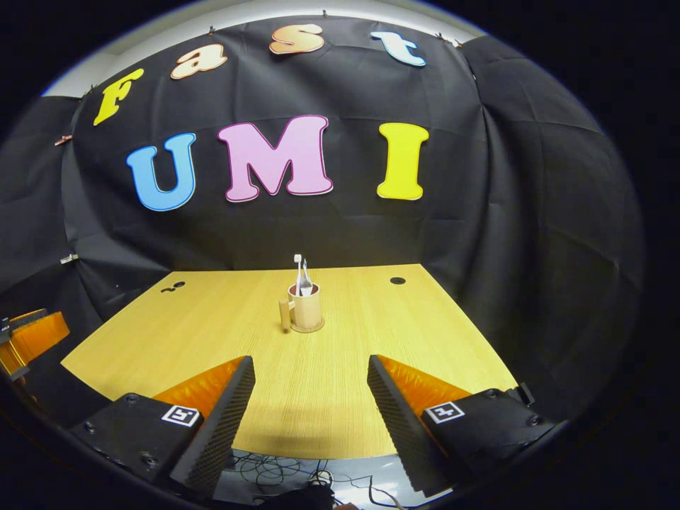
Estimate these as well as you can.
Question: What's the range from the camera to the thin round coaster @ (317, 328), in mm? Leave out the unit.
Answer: 522

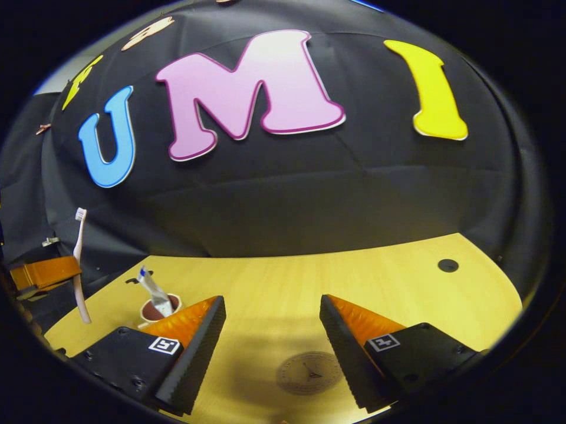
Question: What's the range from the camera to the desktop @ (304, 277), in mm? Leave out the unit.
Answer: 392

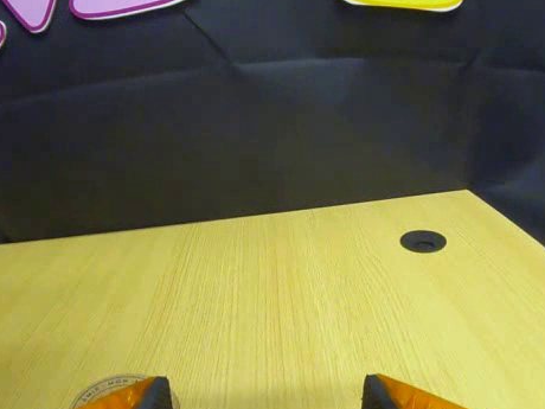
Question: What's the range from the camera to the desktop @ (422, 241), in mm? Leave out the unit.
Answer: 415

